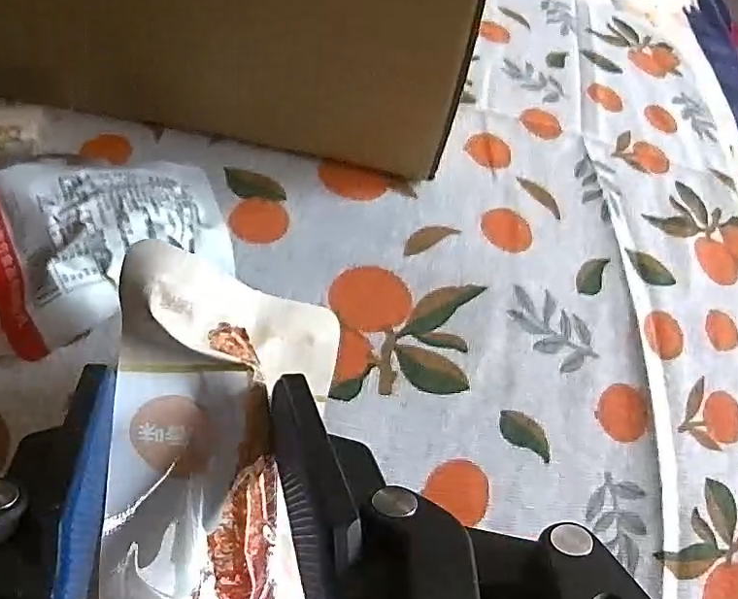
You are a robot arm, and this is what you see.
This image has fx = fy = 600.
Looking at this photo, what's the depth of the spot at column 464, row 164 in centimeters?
23.4 cm.

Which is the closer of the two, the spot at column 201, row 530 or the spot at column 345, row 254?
The spot at column 201, row 530.

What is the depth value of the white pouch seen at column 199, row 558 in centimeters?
9.7 cm.

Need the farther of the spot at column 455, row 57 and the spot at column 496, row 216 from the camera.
The spot at column 496, row 216.

